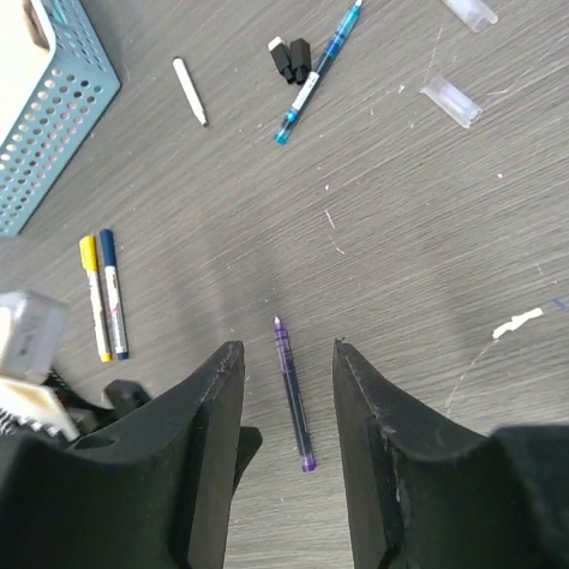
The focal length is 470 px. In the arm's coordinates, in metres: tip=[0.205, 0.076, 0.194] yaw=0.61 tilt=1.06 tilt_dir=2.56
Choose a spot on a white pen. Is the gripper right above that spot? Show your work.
White pen: at (179, 65)
Where the gripper would land: (450, 338)
Error right in the picture ≈ -0.245 m
Error up in the picture ≈ 0.259 m
Picture right, in the arm's axes = (cos(yaw), sin(yaw)) = (cos(0.61), sin(0.61)) = (0.820, 0.573)
Picture up, in the arm's axes = (-sin(yaw), cos(yaw)) = (-0.573, 0.820)
Move = error right × picture right + error up × picture up = -0.245 × (0.820, 0.573) + 0.259 × (-0.573, 0.820) = (-0.349, 0.072) m
Target = tip + move = (0.205, 0.076) + (-0.349, 0.072) = (-0.144, 0.148) m
Length of the move = √((-0.349)² + 0.072²) = 0.356 m
Lined up (within 0.02 m)? 0.356 ≥ 0.02, so no
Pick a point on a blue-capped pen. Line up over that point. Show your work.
Blue-capped pen: at (107, 237)
Where the gripper would land: (450, 338)
Error right in the picture ≈ -0.354 m
Error up in the picture ≈ 0.104 m
Picture right, in the arm's axes = (cos(yaw), sin(yaw)) = (cos(0.61), sin(0.61)) = (0.820, 0.573)
Picture up, in the arm's axes = (-sin(yaw), cos(yaw)) = (-0.573, 0.820)
Move = error right × picture right + error up × picture up = -0.354 × (0.820, 0.573) + 0.104 × (-0.573, 0.820) = (-0.350, -0.118) m
Target = tip + move = (0.205, 0.076) + (-0.350, -0.118) = (-0.145, -0.042) m
Length of the move = √((-0.350)² + (-0.118)²) = 0.369 m
Lined up already (within 0.02 m)? 0.369 ≥ 0.02, so no
